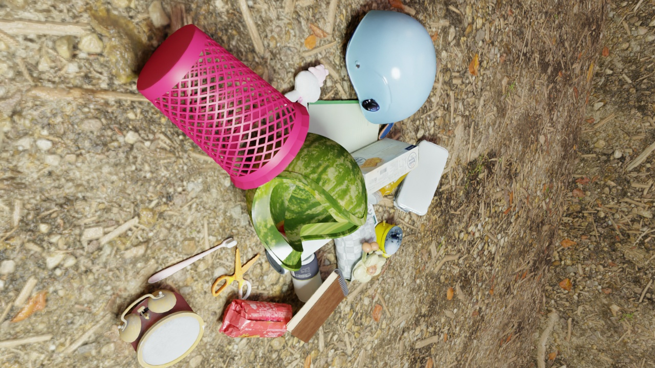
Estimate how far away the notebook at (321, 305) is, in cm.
108.2
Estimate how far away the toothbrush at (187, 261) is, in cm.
86.8
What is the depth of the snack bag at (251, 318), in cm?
98.4
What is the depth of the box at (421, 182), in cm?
134.7
